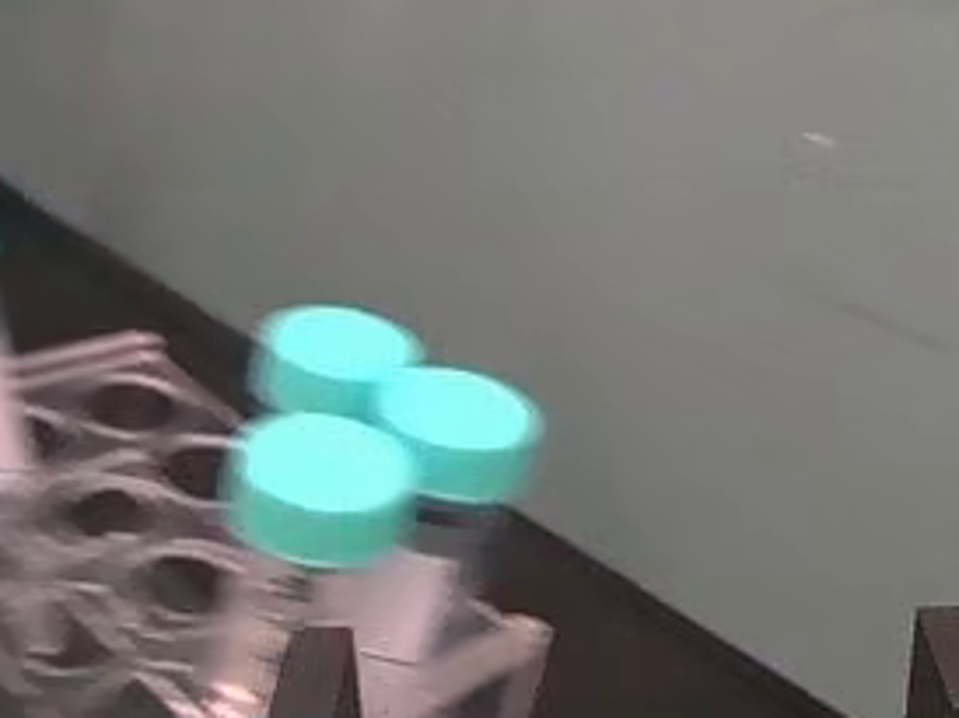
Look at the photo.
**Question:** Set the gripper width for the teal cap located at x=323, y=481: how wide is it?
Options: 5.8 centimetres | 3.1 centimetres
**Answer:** 3.1 centimetres

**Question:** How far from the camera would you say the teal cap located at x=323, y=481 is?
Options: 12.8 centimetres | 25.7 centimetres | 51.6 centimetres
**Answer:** 25.7 centimetres

